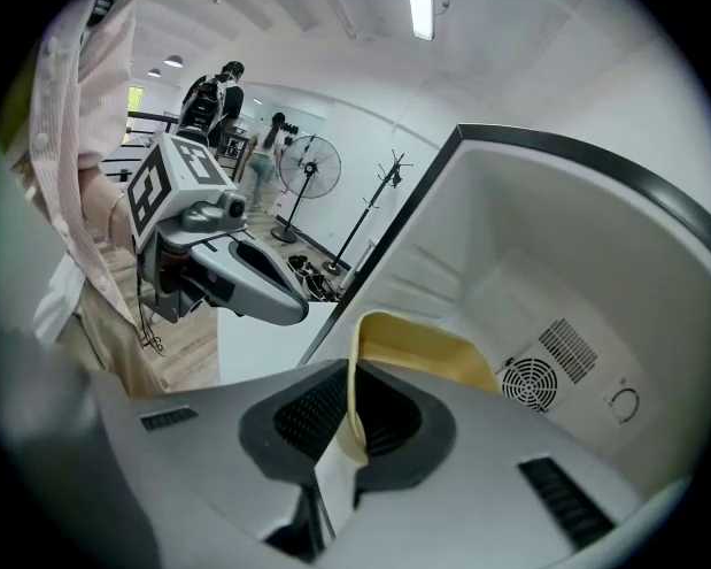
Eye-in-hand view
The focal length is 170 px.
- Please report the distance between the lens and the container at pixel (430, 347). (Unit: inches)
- 6.3 inches
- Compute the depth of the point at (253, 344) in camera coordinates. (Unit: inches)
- 13.3 inches
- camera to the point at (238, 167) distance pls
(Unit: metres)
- 2.362 metres
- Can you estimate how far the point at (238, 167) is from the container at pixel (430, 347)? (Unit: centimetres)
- 377.5 centimetres
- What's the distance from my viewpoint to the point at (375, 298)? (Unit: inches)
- 8.0 inches
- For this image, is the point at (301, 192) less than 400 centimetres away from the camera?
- Yep
